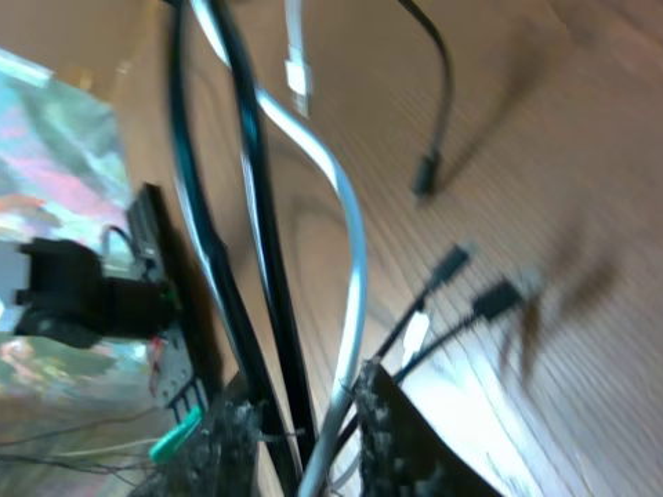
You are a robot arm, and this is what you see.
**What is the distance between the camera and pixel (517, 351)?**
Approx. 25.9 centimeters

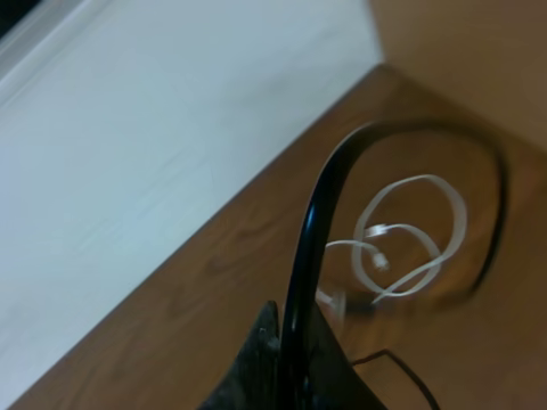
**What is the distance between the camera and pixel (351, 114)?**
Approx. 65.0 centimeters

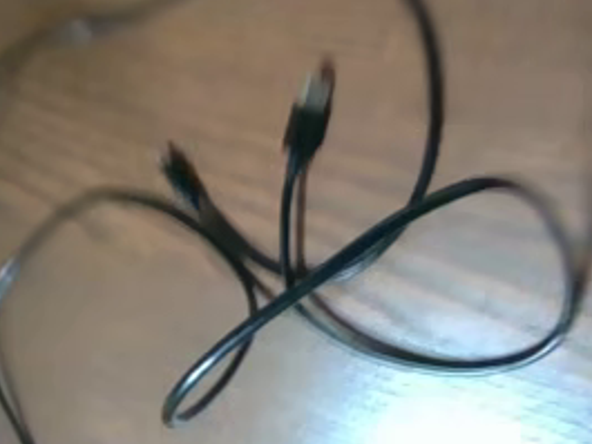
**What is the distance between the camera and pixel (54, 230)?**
Approx. 39.8 centimeters

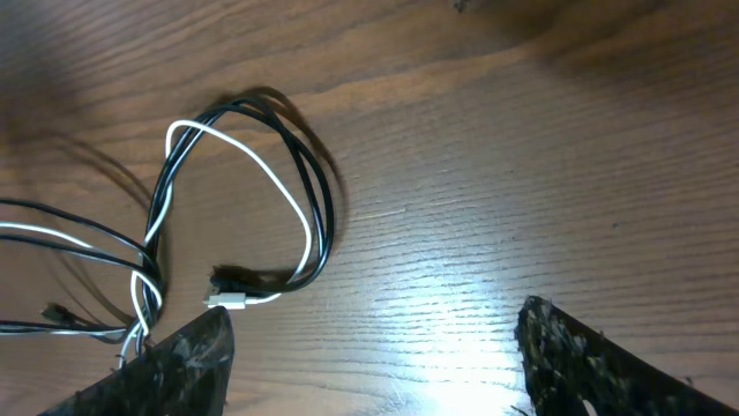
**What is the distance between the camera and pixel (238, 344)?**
Approx. 28.0 centimeters

